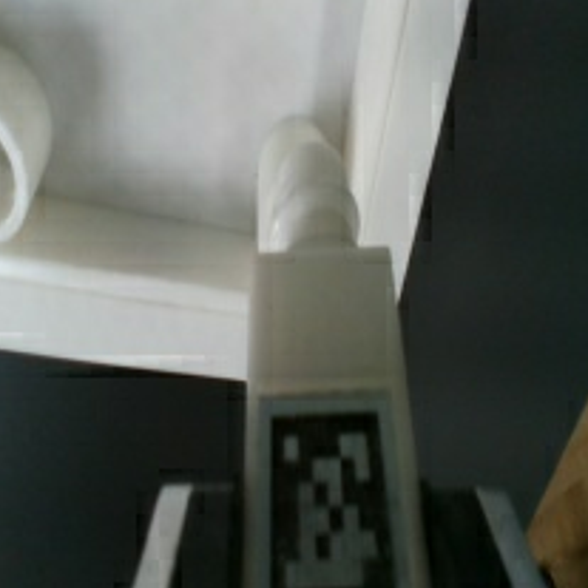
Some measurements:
Quick one: depth of point (x=424, y=208)?
A) 0.442 meters
B) 0.210 meters
B) 0.210 meters

How much distance lies between point (x=44, y=418) and point (x=472, y=441), point to point?
A) 0.441 meters
B) 0.240 meters
B) 0.240 meters

I need the actual distance from point (x=58, y=80) to point (x=424, y=208), not the on-screen one.
A) 0.082 meters
B) 0.158 meters
C) 0.042 meters
D) 0.022 meters
B) 0.158 meters

Can you tell how far point (x=399, y=72) is from the camera?
A) 0.740 meters
B) 1.611 meters
C) 0.156 meters
D) 0.340 meters
C) 0.156 meters

whats closer to the camera point (x=472, y=441) or point (x=44, y=418)
A) point (x=44, y=418)
B) point (x=472, y=441)
A) point (x=44, y=418)

